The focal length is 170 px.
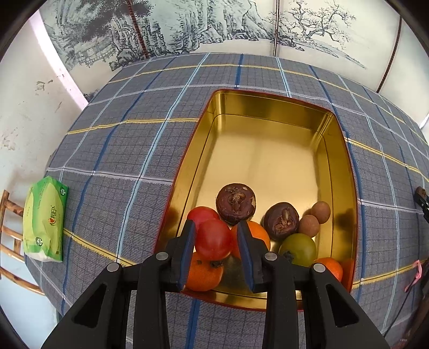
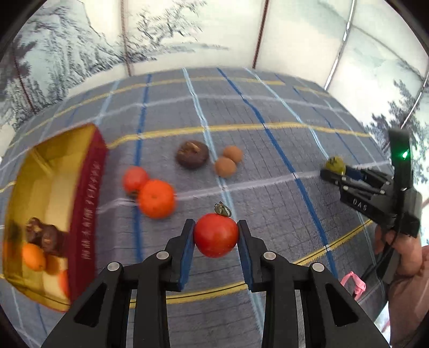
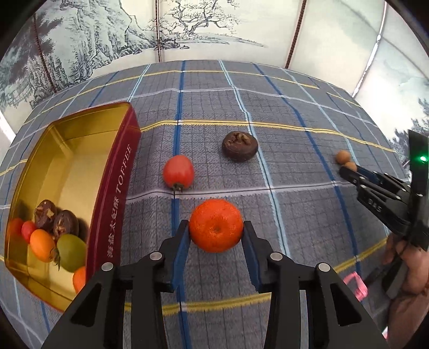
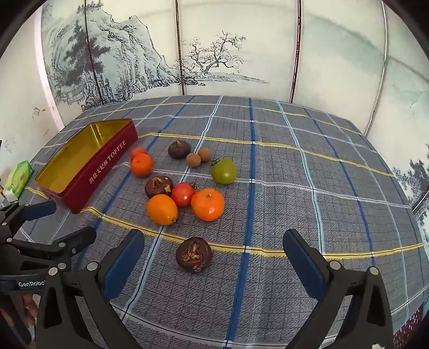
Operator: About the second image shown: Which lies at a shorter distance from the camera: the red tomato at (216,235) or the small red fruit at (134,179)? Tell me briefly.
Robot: the red tomato
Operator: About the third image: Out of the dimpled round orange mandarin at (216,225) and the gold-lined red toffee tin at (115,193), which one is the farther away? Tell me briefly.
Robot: the gold-lined red toffee tin
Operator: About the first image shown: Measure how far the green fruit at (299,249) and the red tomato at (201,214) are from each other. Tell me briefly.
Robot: 9.2cm or so.
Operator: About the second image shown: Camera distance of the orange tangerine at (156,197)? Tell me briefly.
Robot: Looks like 14.8cm.
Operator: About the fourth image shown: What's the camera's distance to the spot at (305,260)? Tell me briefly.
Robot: It's roughly 7.0cm from the lens.
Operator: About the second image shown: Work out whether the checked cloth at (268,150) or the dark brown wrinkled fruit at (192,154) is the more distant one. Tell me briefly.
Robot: The checked cloth is further away.
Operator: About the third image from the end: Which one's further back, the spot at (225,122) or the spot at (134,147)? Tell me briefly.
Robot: The spot at (225,122) is more distant.
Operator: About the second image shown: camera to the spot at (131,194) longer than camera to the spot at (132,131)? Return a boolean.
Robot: False
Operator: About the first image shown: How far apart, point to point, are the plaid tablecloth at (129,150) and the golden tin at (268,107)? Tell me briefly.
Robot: Around 21.9cm.
